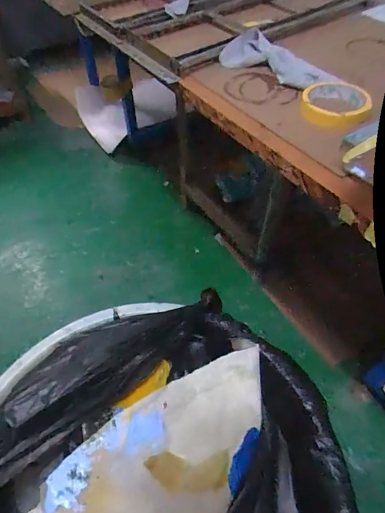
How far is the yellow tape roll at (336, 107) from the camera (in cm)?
51.0
